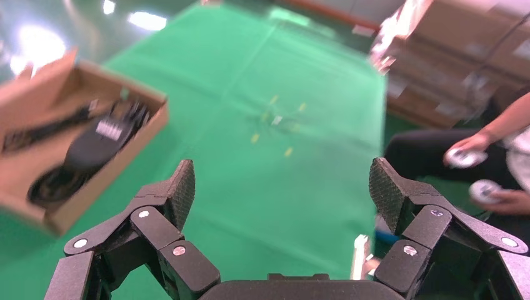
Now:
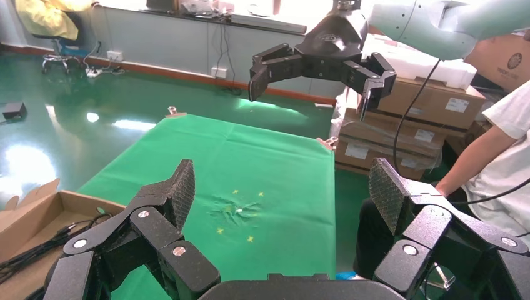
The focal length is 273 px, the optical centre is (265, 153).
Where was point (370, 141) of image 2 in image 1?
[411, 77]
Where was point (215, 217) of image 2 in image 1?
[251, 123]
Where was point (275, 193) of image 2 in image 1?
[318, 109]
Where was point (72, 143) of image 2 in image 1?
[87, 30]
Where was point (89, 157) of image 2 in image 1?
[106, 48]
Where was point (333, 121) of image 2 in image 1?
[373, 50]
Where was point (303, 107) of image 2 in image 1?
[340, 30]
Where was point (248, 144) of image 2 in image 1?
[290, 51]
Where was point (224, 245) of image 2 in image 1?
[259, 154]
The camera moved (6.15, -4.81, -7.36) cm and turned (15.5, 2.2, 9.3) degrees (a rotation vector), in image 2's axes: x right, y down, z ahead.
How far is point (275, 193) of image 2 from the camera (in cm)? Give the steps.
In image 1: (318, 109)
Lens distortion: small
With the camera's turn undone = (318, 109) rotated by (-15.5, -2.2, -9.3) degrees = (305, 176)
Disparity in x = 305 − 275 = 30 px
Pixels from centre = 305 − 265 = 40 px
Depth = (focal length × move right − pixels from centre × move ahead) ÷ disparity = (273 × 6.15 − 40 × (-7.36)) ÷ 30 = (1678.95 − (-294.4)) ÷ 30 = 1973.35 ÷ 30 = 65.8 cm
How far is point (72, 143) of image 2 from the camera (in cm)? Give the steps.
In image 1: (87, 30)
Lens distortion: small
With the camera's turn undone = (87, 30) rotated by (-15.5, -2.2, -9.3) degrees = (73, 138)
Disparity in y = 138 − 143 = -5 px, too small to triangulate
Estimated depth ≈ 203.2 cm
